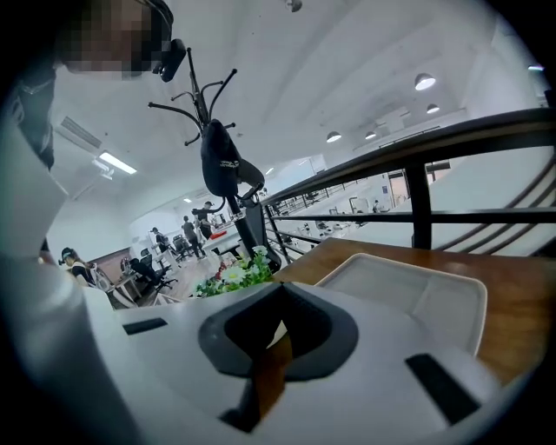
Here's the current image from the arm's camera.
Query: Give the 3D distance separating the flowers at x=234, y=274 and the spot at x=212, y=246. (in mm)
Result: It's about 1612 mm.
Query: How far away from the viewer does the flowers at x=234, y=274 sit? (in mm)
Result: Estimated at 289 mm.
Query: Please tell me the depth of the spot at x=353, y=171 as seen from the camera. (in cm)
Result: I'd say 42.7 cm.
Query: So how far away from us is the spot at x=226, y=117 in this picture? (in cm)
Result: Roughly 279.7 cm.
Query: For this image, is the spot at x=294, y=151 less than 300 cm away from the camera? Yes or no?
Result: No
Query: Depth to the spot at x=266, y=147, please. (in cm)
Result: That's 384.9 cm.
